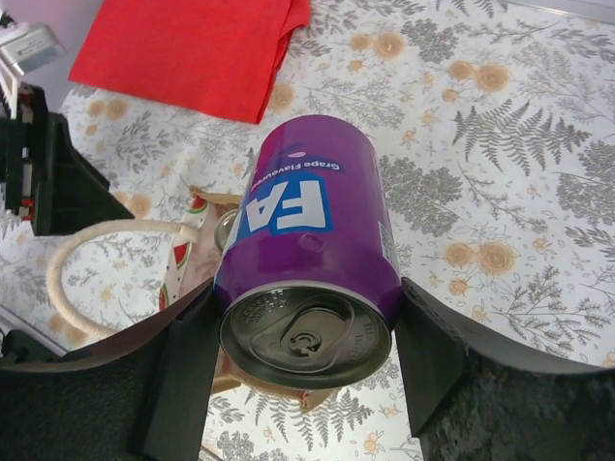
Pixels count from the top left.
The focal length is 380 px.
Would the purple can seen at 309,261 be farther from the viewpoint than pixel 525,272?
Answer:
No
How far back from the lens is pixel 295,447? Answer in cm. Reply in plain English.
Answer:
Along the camera's viewing axis, pixel 295,447 is 44.7 cm out.
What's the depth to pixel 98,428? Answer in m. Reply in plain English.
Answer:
The distance from the camera to pixel 98,428 is 0.062 m.
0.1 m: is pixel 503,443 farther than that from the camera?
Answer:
No
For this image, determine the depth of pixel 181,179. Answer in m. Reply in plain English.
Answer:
The range from the camera to pixel 181,179 is 0.566 m.
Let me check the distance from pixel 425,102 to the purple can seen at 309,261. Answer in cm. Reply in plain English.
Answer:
A string stretched from pixel 425,102 to the purple can seen at 309,261 would measure 46.6 cm.
